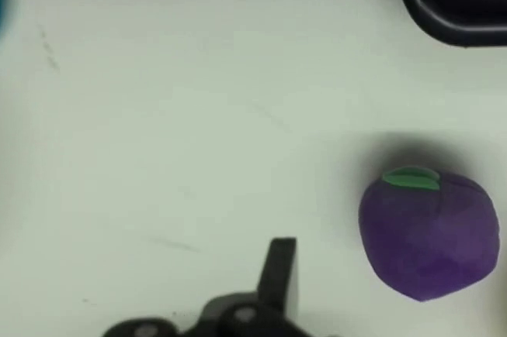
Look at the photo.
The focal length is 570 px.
The physical width of the toy near [428, 219] comes out to 70 mm.
The toy near [428, 219] is at a depth of 285 mm.
